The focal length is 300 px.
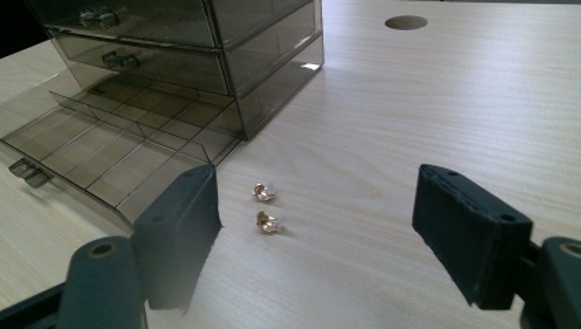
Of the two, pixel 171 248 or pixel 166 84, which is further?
pixel 166 84

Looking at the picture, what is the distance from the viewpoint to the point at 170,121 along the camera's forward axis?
10.25 inches

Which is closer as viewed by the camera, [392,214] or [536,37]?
[392,214]

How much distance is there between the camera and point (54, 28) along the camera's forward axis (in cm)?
27.3

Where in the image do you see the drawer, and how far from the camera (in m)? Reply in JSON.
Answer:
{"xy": [113, 161], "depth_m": 0.230}

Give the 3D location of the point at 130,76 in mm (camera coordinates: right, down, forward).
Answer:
(-143, -79, 266)

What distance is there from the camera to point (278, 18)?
222 mm

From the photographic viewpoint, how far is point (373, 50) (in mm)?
312

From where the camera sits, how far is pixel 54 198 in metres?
0.208

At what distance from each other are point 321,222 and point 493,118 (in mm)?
151

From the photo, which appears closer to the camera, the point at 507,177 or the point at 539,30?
the point at 507,177

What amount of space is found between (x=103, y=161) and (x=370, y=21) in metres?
0.332

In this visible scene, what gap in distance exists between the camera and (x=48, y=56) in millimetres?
434

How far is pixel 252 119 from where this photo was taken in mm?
224

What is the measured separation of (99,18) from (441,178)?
259mm

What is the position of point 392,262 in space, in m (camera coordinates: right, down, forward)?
(0.050, 0.048, 0.146)

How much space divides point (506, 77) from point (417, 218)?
223mm

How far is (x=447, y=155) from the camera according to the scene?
19.2cm
